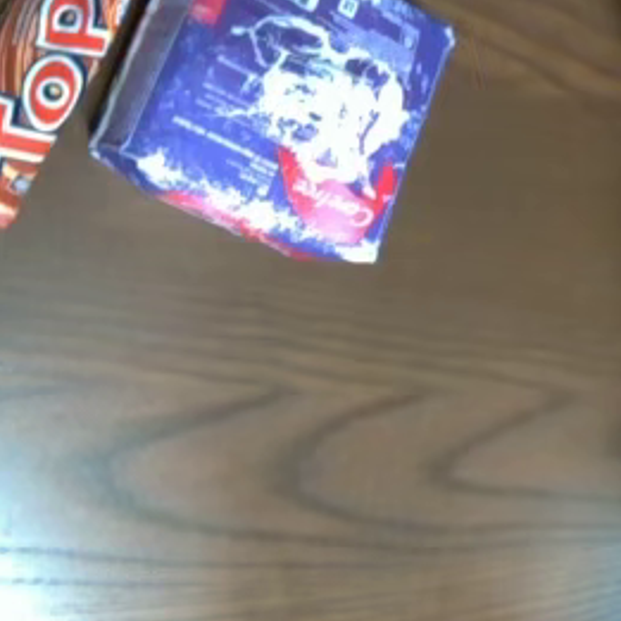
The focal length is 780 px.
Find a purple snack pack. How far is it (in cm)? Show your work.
Location: (277, 82)
Endpoints: (143, 21), (415, 141)
Span in the image = sqrt((415 - 143)^2 + (141 - 21)^2) = 297 px
Actual span: about 12.8 cm
Distance = focal length * actual span / span in the image = 780 * 12.8 / 297 = 33.6 cm
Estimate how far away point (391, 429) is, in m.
0.421
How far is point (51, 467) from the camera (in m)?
0.341
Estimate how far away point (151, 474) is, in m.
0.362
